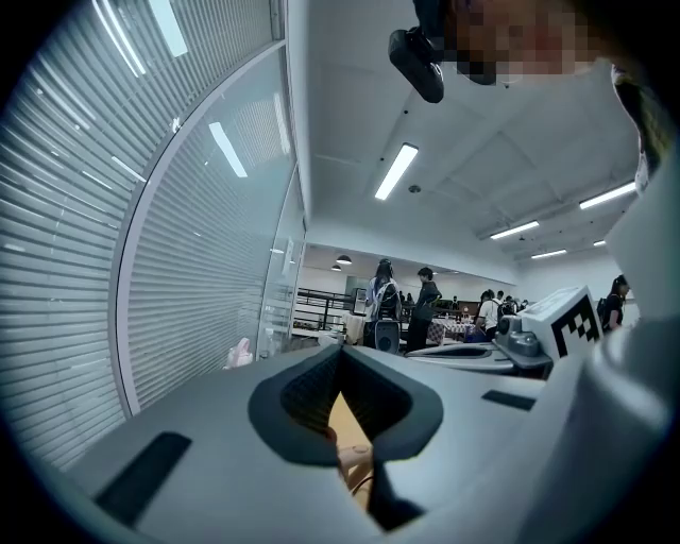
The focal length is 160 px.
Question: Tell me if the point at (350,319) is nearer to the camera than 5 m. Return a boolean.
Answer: True

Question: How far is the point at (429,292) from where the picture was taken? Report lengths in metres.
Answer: 2.21 m.

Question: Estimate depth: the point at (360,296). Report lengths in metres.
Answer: 2.89 m.

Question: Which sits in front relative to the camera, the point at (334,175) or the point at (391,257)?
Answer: The point at (334,175).

